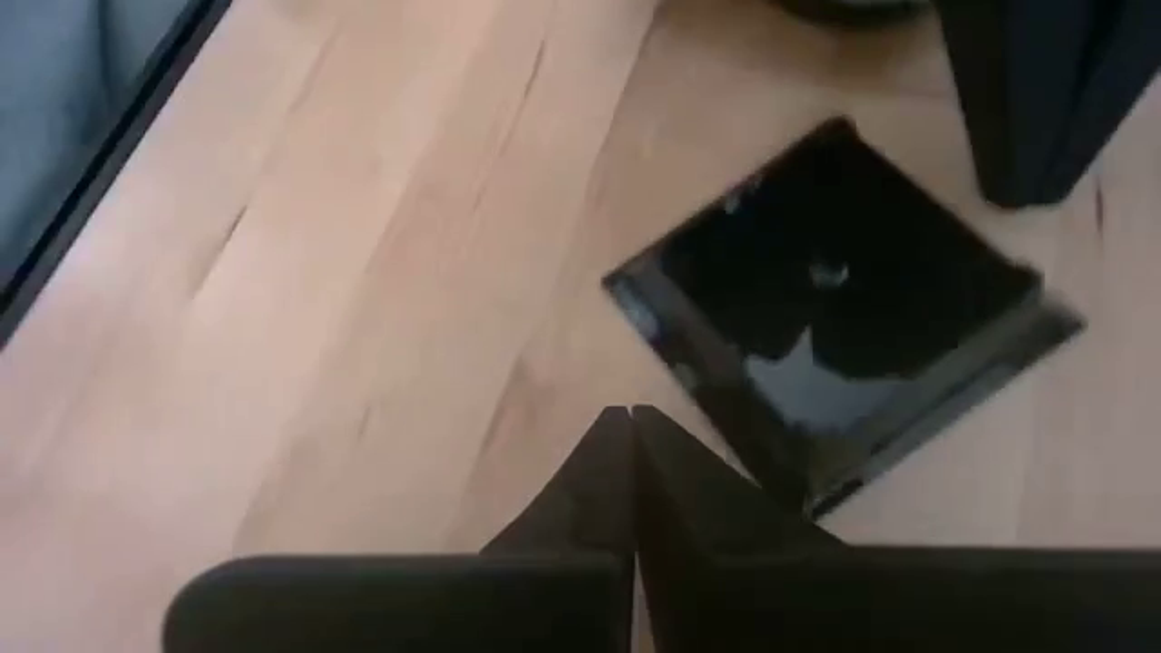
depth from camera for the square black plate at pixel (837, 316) 0.106m, roughly.
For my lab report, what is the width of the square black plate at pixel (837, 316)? Looks like 0.058m.
